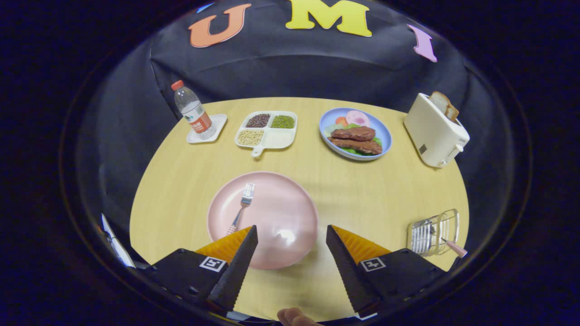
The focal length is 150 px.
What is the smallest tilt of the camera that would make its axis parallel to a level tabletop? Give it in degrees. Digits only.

57

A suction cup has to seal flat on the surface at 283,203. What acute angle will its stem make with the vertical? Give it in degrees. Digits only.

3

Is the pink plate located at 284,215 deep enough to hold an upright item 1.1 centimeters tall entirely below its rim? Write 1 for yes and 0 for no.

1

